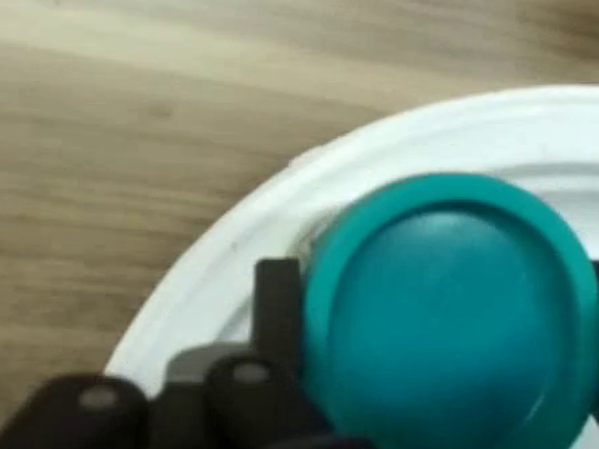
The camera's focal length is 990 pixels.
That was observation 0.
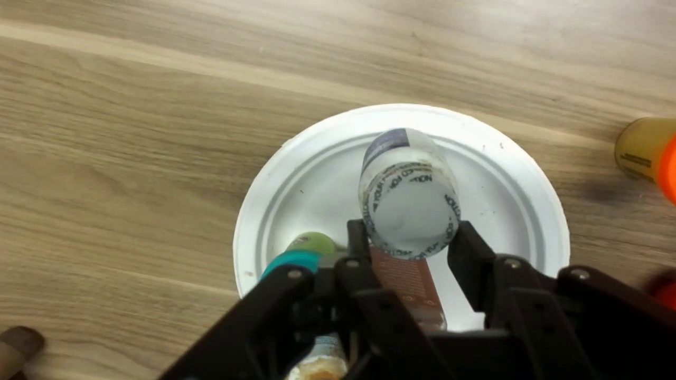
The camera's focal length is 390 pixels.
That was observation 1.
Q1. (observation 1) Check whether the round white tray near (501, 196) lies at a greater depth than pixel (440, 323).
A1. Yes

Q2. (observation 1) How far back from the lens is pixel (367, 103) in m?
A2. Depth: 0.247 meters.

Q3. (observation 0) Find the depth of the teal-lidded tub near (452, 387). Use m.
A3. Its depth is about 0.157 meters.

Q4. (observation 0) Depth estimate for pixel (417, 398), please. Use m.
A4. Close to 0.157 meters.

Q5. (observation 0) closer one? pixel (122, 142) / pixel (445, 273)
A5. It looks like pixel (445, 273) is nearer.

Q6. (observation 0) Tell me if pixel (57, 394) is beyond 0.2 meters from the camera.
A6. No

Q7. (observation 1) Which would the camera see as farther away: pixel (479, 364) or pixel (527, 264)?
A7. It's pixel (527, 264).

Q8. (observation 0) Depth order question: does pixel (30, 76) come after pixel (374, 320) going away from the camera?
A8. Yes

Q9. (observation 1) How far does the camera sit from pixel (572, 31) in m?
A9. Around 0.228 meters.

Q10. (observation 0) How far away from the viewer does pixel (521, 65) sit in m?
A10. 0.222 meters, roughly.

